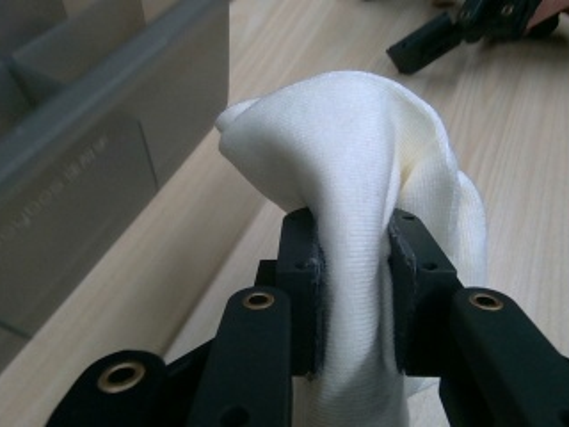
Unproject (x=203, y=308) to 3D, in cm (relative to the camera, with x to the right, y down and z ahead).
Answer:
(-3.3, 3.9, 16.1)

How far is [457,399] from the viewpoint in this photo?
2.59 inches

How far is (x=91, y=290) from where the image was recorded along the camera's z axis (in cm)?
16.1

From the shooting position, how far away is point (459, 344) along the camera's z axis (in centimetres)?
6.3

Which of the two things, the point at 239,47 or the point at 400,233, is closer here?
the point at 400,233

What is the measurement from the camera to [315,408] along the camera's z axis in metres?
0.083

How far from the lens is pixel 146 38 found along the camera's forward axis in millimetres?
121

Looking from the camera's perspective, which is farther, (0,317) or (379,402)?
(0,317)

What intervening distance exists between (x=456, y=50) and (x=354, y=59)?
0.078 meters

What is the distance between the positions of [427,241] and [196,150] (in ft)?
0.482

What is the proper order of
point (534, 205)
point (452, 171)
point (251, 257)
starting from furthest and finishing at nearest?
1. point (534, 205)
2. point (251, 257)
3. point (452, 171)

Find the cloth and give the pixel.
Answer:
(365,152)

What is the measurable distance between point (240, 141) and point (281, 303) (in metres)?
0.053

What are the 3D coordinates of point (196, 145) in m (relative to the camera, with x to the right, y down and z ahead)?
(-0.044, -0.035, 0.201)

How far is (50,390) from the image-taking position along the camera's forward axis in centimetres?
14.3

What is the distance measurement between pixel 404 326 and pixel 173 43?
0.109 m

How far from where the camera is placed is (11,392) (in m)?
0.141

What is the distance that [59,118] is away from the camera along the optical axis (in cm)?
10.3
